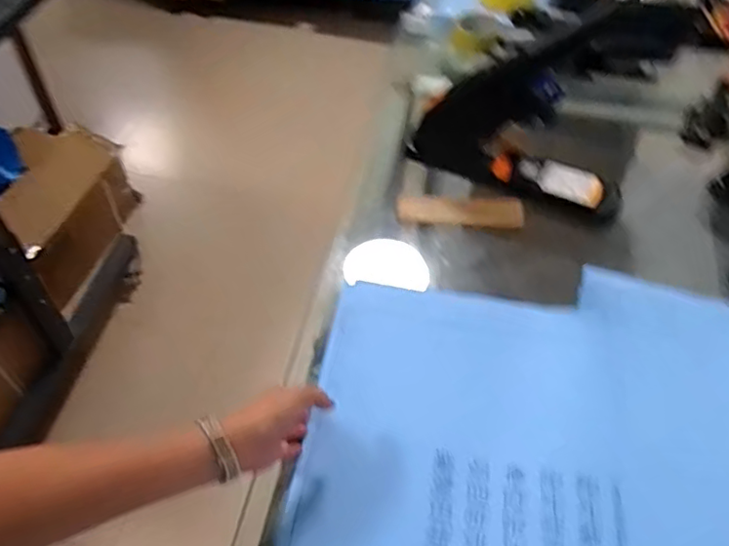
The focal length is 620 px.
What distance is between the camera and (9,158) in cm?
198.5

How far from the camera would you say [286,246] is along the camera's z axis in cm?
249.1

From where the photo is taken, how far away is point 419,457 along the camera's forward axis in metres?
0.68

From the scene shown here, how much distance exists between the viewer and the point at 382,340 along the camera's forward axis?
2.406 feet

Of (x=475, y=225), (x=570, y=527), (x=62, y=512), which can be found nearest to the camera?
(x=62, y=512)

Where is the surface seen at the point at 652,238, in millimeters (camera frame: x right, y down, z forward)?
(900, -109, 1990)

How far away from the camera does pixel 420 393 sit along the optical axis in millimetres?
708

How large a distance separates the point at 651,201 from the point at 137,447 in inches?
72.86

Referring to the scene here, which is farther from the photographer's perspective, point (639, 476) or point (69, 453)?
point (639, 476)

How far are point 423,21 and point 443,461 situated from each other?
985 mm

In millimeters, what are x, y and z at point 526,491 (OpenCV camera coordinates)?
(168, 227, 654)

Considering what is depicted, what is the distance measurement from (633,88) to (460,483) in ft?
2.99

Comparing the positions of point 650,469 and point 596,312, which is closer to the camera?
point 650,469

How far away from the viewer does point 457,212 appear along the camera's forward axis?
35.95 inches

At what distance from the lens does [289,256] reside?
2510mm

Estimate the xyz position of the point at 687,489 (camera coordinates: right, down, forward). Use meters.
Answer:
(0.346, 0.233, 0.683)

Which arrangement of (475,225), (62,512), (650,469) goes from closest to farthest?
(62,512)
(650,469)
(475,225)

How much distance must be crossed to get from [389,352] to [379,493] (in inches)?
6.18

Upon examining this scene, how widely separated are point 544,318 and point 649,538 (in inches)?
10.31

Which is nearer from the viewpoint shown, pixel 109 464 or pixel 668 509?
pixel 109 464

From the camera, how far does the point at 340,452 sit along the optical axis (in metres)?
0.68

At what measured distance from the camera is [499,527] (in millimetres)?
632

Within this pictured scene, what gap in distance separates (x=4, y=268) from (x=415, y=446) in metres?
1.19
